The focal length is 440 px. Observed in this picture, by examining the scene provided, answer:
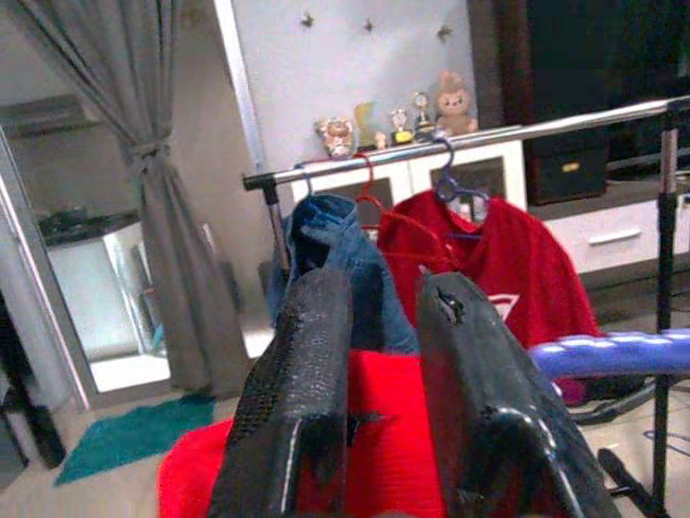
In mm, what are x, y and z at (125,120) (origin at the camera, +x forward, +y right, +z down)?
(1391, -716, -440)

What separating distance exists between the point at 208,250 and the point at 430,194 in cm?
92.7

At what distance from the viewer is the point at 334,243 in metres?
0.665

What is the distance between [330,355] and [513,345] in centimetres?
2.9

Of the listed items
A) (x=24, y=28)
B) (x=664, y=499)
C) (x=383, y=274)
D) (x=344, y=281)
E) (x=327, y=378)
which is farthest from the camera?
(x=24, y=28)

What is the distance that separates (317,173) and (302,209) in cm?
6.8

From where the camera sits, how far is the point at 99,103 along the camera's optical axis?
134.6 centimetres

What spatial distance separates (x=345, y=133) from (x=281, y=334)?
1485 mm

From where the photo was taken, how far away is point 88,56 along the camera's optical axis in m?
1.320

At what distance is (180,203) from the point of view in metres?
1.416

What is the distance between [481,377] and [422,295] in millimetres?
25

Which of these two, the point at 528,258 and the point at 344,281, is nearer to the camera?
the point at 344,281

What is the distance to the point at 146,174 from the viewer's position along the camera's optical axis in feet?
4.692

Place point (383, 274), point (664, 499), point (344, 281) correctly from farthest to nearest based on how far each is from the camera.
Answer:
point (664, 499) → point (383, 274) → point (344, 281)

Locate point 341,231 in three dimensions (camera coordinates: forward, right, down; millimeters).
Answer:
(667, -12, -40)

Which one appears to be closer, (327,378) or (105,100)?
(327,378)

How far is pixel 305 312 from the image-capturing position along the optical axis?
7.4 cm

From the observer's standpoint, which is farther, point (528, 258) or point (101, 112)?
point (101, 112)

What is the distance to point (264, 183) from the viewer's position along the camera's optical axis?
0.730 m

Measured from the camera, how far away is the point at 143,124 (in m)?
1.403

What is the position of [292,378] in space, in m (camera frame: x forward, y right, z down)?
(0.061, -0.008, 0.017)

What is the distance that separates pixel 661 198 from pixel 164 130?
1365 mm

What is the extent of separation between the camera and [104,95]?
4.434ft
